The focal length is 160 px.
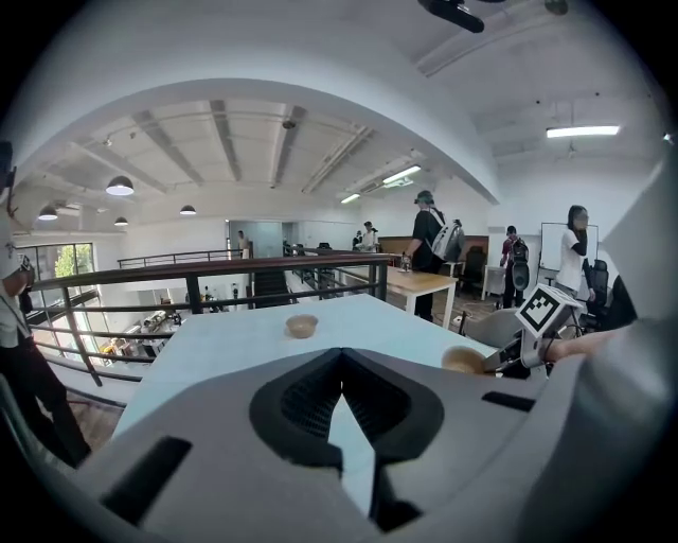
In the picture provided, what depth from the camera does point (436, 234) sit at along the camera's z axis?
5.434 feet

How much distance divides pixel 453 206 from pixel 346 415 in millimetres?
4943

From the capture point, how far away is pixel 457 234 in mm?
1489

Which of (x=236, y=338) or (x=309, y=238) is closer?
(x=236, y=338)

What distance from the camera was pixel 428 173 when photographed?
3570 millimetres

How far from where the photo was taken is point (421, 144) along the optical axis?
1225 millimetres

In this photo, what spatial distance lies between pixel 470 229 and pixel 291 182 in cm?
568.8

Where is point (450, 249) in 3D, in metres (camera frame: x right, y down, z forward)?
(1.256, -0.240, 1.537)

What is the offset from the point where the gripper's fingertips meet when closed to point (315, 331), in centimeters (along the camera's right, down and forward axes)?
(-8.6, 16.7, 45.6)

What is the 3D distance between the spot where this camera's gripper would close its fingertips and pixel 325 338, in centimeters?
44.8

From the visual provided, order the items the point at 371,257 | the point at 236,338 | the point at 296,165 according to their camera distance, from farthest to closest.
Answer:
the point at 296,165, the point at 371,257, the point at 236,338

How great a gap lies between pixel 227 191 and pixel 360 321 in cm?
621.6

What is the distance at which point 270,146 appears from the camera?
3.386 metres

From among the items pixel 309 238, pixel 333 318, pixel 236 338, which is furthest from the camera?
pixel 309 238

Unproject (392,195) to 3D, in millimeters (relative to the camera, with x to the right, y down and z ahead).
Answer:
(1964, -2660, 5141)

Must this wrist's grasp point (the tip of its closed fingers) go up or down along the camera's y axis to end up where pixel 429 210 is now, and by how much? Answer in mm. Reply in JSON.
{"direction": "up", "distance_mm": 782}

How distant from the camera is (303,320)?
57.3 cm

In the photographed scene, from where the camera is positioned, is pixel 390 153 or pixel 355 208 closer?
pixel 390 153

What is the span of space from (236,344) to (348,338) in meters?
0.371

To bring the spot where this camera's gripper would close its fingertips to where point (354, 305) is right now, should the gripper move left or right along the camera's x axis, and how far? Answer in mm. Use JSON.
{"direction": "right", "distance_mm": 85}

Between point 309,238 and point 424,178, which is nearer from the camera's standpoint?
point 424,178

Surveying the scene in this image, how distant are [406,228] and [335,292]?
4.618 m

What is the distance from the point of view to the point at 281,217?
531.1cm

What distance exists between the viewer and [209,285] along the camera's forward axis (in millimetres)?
4771

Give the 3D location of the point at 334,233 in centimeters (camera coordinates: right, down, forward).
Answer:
(-7.8, -139.5, 582.4)

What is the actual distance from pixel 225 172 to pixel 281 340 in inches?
240.55

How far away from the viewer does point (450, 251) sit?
5.067 ft
